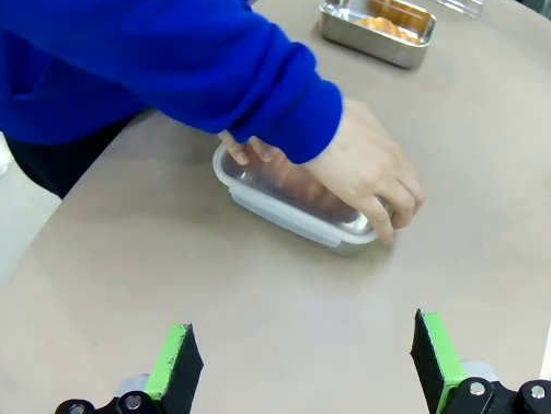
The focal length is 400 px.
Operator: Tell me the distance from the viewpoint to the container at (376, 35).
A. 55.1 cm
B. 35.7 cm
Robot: A
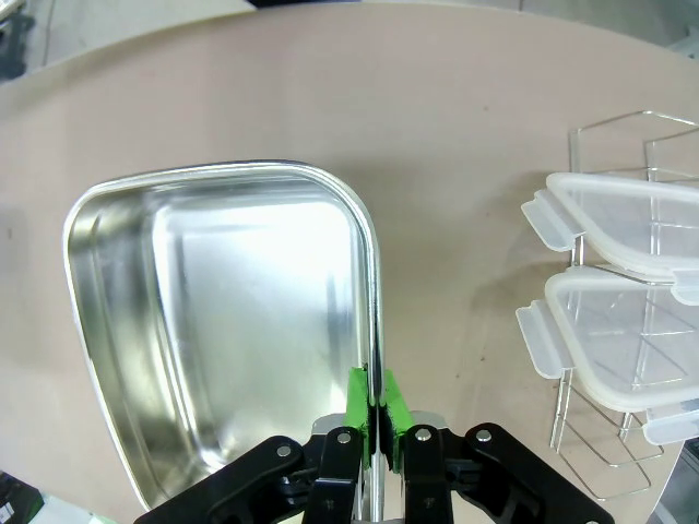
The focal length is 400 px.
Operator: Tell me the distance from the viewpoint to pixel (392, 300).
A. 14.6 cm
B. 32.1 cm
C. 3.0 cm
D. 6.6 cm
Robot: B
